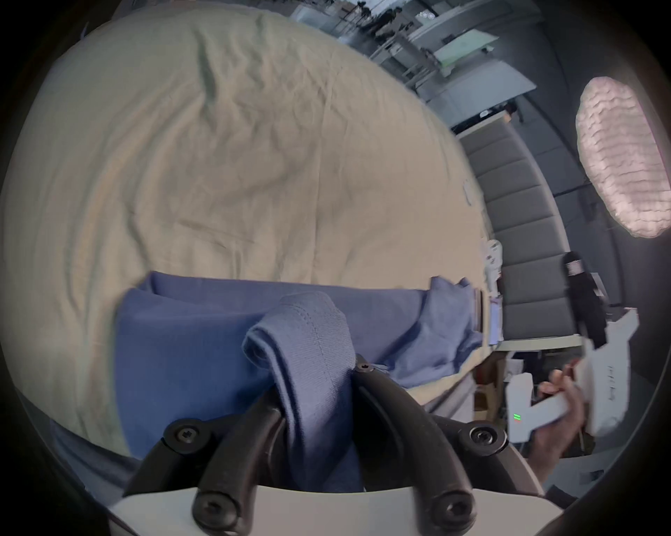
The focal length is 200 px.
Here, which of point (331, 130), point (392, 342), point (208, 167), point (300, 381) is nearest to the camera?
point (300, 381)

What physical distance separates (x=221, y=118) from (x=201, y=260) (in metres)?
0.16

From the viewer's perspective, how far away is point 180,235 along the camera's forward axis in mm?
122

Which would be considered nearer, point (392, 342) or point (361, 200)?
point (392, 342)

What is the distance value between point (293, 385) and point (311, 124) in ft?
0.93

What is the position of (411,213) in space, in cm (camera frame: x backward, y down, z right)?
(-30.9, -9.3, 12.7)

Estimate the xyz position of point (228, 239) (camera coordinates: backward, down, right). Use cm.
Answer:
(-14.6, -2.3, -8.7)

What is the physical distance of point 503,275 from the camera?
65.0cm

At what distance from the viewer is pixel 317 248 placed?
192mm

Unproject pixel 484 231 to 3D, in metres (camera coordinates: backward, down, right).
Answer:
(-0.628, -0.144, 0.582)

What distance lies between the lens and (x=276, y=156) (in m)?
0.18

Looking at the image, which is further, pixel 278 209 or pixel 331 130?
pixel 331 130

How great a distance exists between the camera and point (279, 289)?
16.1 centimetres

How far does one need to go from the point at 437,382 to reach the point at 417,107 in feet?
2.90

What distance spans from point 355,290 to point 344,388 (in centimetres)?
13.1

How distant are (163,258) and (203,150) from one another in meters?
0.11

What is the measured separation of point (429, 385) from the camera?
268 mm

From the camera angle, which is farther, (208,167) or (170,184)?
(208,167)

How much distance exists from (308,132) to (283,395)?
268 mm

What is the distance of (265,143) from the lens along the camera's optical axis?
6.94 inches

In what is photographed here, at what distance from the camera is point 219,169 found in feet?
0.48

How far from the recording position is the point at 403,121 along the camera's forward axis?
41.3cm

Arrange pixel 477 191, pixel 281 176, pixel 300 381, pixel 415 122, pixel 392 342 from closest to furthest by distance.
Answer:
pixel 300 381 < pixel 281 176 < pixel 392 342 < pixel 415 122 < pixel 477 191
